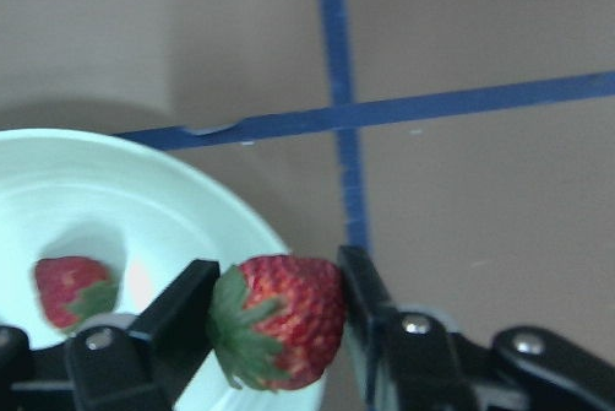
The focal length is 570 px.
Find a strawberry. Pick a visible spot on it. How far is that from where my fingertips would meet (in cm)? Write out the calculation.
Where the fingertips would meet: at (274, 279), depth ≈ 15.9 cm
Strawberry: at (276, 319), depth ≈ 12.1 cm
Forward = object depth - fingertip depth = 12.1 - 15.9 = -3.8 cm
Right of the fingertips ≈ -0.2 cm
Down from the fingertips ≈ -0.1 cm
Total distance = √(forward² + right² + down²) = √((-3.8)² + (-0.2)² + (-0.1)²) = 3.8 cm
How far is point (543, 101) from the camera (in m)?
0.229
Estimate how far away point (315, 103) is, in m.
0.226
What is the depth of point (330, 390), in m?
0.267
